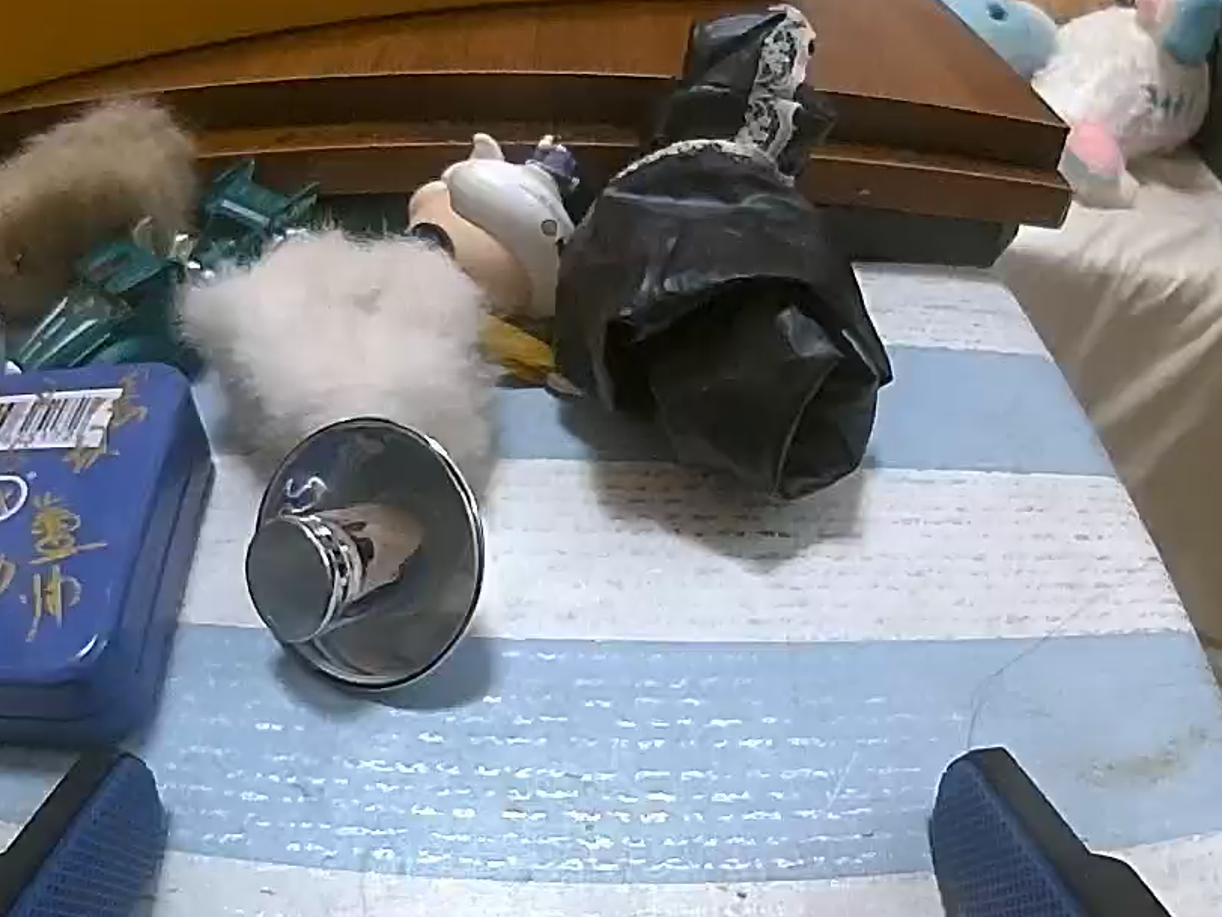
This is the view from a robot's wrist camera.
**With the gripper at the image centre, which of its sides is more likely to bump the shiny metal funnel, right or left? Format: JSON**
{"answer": "left"}

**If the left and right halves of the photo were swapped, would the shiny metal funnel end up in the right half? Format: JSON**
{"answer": "yes"}

